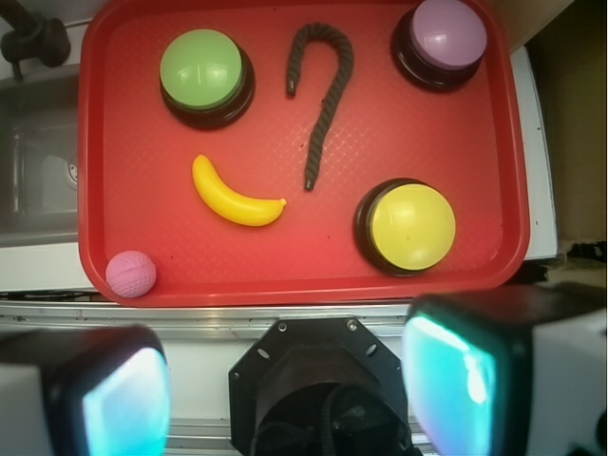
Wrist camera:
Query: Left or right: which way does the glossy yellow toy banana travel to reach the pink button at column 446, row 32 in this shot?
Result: right
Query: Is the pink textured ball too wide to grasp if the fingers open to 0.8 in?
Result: yes
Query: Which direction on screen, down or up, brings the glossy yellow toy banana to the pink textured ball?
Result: down
